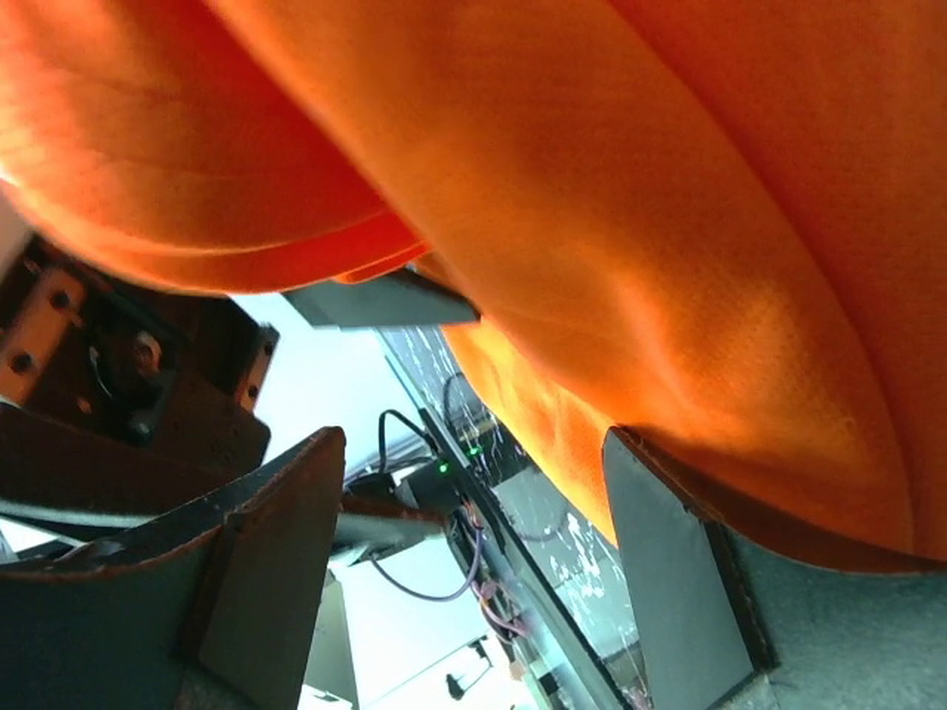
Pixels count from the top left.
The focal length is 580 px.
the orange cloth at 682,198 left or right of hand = right
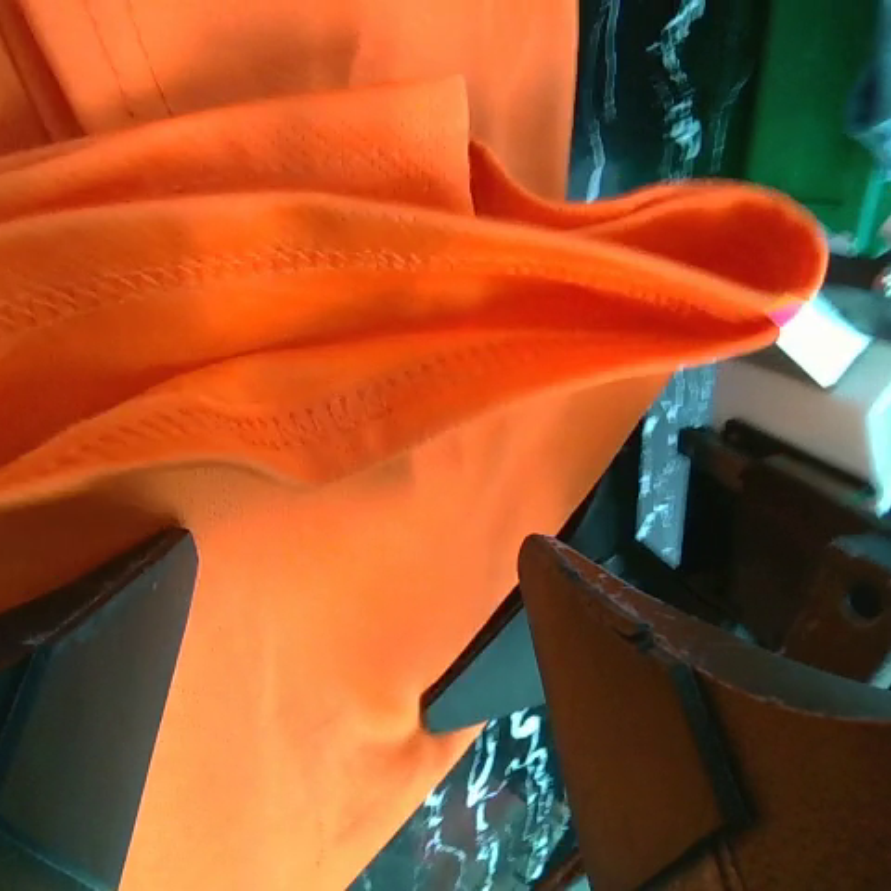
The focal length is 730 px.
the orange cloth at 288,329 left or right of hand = left
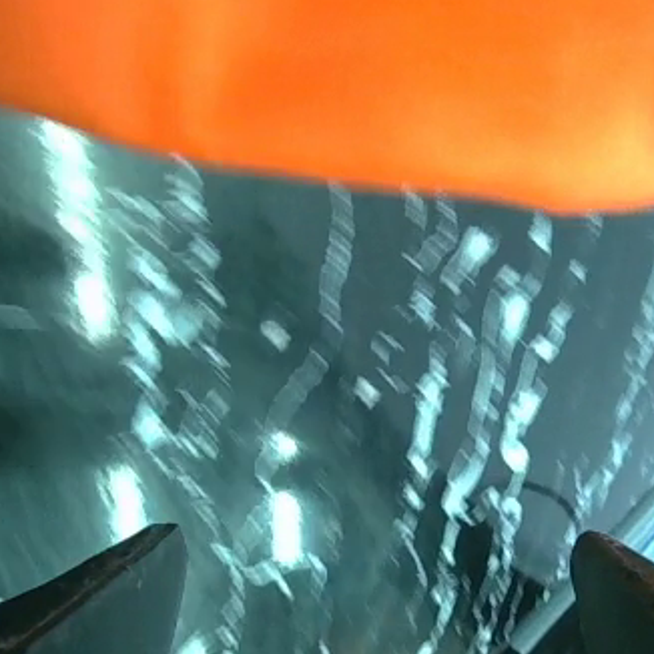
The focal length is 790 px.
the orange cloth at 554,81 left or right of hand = right
